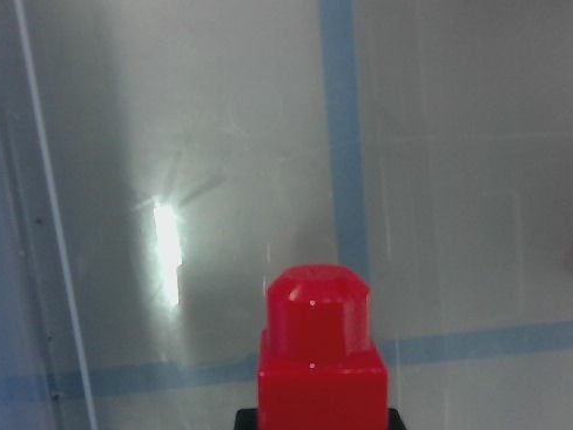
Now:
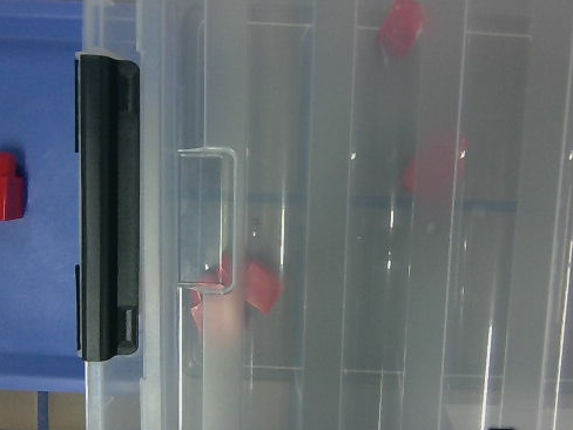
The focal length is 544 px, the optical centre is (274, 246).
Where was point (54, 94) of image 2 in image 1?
out of view
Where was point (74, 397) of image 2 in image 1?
out of view
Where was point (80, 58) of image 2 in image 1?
out of view
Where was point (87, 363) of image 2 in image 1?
out of view
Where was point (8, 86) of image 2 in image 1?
out of view
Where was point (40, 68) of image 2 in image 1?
out of view
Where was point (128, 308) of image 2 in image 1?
out of view
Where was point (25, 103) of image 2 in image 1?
out of view
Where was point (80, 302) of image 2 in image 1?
out of view
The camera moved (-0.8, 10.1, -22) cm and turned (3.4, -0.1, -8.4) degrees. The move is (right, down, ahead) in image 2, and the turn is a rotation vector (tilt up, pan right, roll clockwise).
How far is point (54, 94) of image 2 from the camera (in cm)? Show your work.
In image 1: out of view, so can't triangulate
Estimated depth ≈ 47.2 cm
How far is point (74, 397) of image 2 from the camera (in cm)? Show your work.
In image 1: out of view, so can't triangulate
Estimated depth ≈ 50.9 cm
